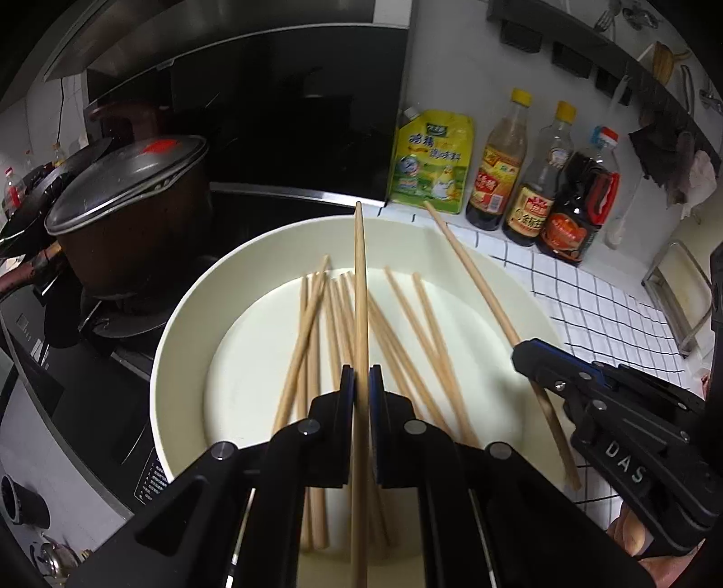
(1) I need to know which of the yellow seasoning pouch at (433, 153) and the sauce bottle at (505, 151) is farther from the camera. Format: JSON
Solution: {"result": "yellow seasoning pouch"}
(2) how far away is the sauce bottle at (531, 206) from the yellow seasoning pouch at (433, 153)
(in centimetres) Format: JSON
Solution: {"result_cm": 18.2}
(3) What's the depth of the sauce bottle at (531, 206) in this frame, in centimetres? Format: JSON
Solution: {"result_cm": 36.0}
